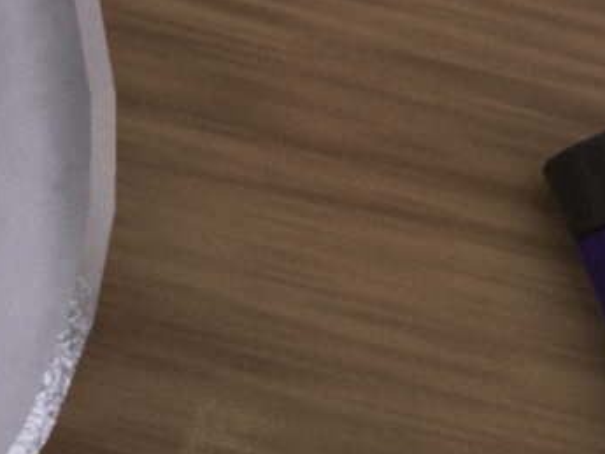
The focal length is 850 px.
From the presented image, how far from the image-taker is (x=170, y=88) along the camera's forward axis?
0.483ft

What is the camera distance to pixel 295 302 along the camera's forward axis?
142 millimetres

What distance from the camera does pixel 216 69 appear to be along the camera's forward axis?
0.489 ft

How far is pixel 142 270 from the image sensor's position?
140mm

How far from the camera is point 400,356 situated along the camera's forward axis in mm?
142

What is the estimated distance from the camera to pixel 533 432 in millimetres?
142
